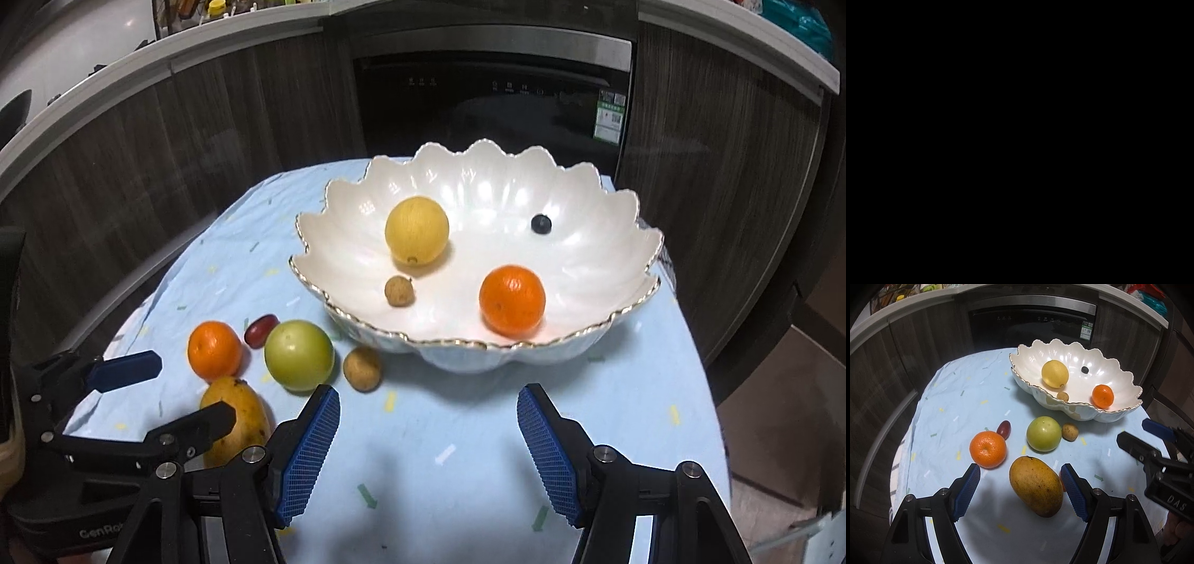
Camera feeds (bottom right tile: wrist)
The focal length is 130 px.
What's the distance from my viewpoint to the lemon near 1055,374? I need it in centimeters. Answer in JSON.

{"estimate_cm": 22.0}

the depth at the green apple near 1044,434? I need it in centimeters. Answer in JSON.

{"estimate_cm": 15.7}

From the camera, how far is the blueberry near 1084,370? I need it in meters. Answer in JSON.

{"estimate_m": 0.291}

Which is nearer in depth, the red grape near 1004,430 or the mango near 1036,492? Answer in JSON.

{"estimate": "mango"}

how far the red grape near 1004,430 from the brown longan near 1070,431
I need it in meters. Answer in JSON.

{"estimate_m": 0.096}

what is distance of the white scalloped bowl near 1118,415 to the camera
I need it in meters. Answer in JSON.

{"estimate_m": 0.147}

